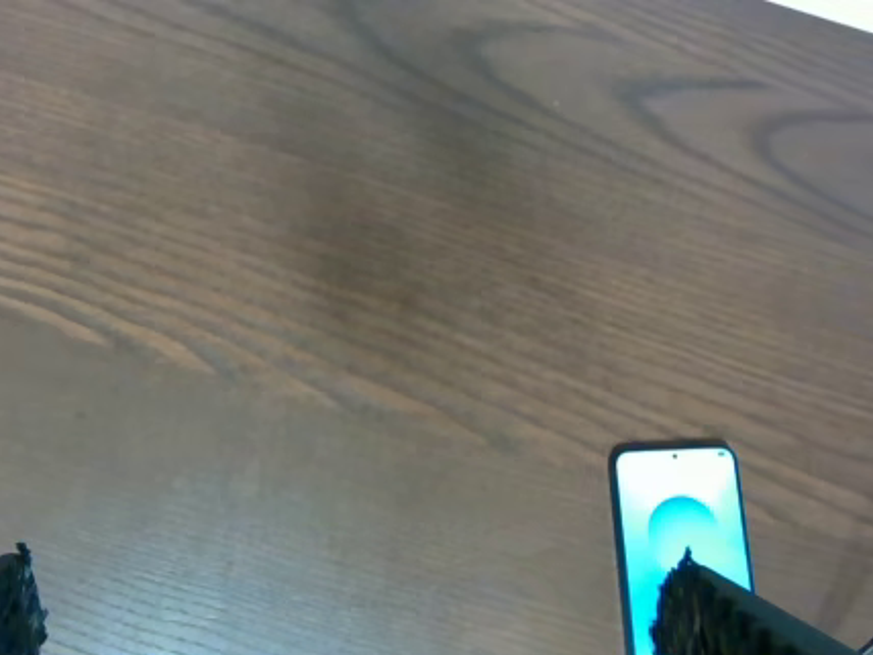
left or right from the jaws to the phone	Right.
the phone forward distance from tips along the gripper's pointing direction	24.3cm.
